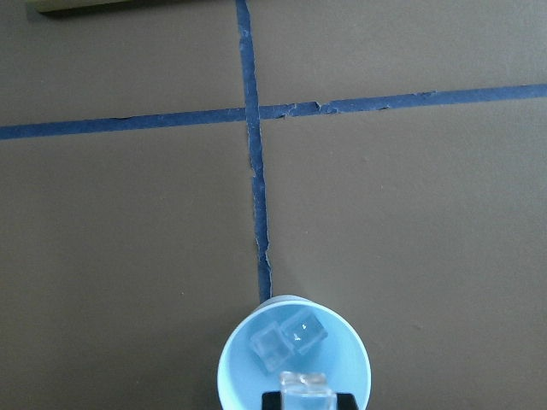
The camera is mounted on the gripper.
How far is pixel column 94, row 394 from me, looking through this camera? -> Along the camera's viewing axis, pixel column 94, row 394 is 11.0 in out.
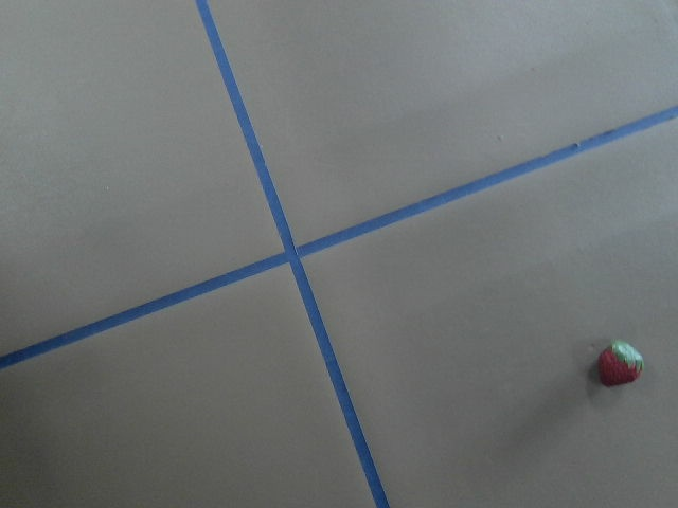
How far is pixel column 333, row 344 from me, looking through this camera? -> Along the camera's viewing axis, pixel column 333, row 344 is 16.2 in out.
